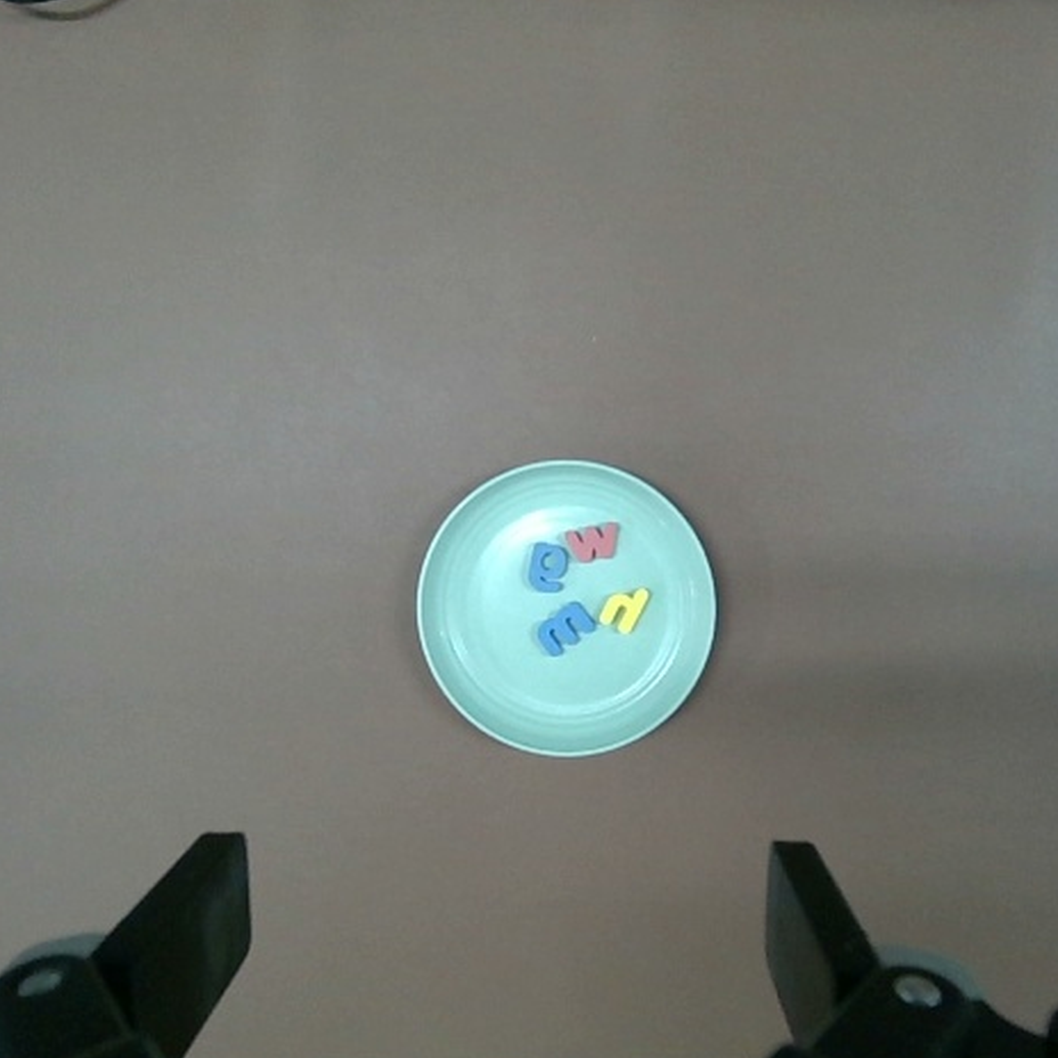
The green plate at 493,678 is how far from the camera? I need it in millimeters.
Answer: 613 mm
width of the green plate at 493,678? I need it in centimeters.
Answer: 20.2 cm
